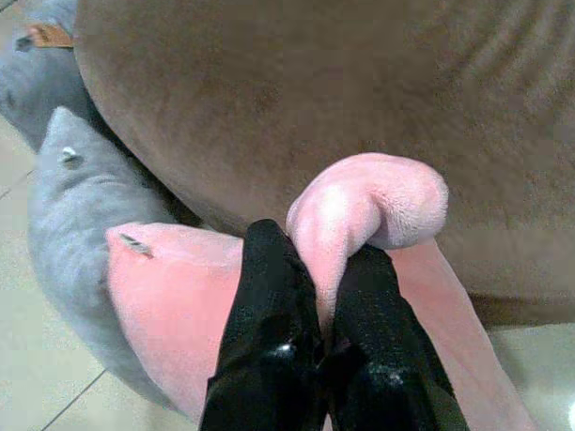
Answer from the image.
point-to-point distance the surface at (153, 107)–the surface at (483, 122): 25.6 cm
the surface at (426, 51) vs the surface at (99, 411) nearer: the surface at (426, 51)
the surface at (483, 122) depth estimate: 23.6 cm
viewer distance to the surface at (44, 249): 33.0 cm
